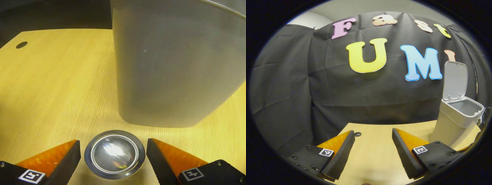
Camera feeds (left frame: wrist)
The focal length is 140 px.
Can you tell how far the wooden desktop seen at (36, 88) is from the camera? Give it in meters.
0.276 m
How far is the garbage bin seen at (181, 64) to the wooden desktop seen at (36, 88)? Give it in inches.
12.0 in
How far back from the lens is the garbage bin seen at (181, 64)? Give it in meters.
0.113 m
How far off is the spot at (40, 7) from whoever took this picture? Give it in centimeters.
37.8 cm
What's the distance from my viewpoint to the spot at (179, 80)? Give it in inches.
5.2 in
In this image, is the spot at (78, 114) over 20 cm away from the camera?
yes
